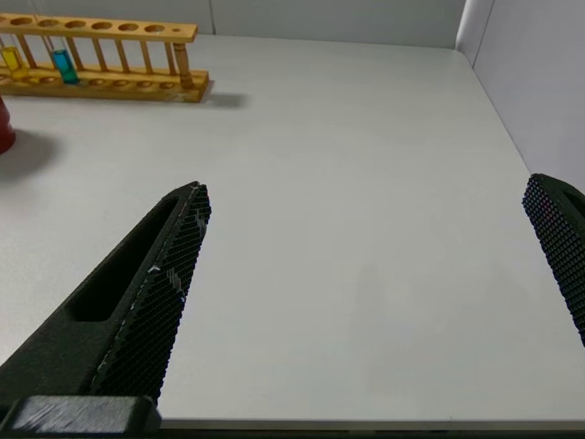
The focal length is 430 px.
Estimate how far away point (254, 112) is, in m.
0.53
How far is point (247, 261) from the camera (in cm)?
36.0
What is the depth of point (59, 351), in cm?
7.1
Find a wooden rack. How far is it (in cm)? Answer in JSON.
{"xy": [117, 81], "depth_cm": 53.7}
